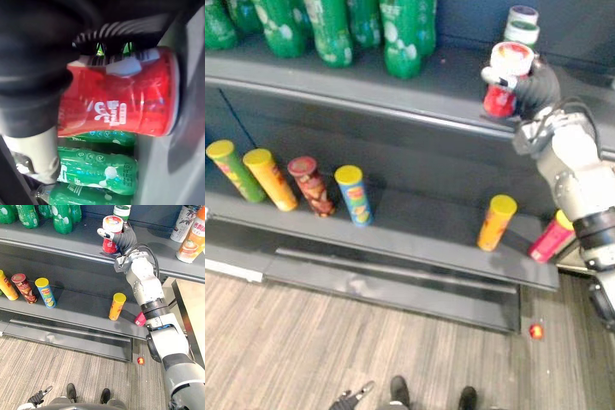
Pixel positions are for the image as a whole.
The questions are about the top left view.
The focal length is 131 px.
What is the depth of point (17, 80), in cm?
4.8
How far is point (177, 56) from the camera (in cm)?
8.3
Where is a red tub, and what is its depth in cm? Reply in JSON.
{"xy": [127, 101], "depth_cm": 7.7}
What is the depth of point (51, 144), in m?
0.074
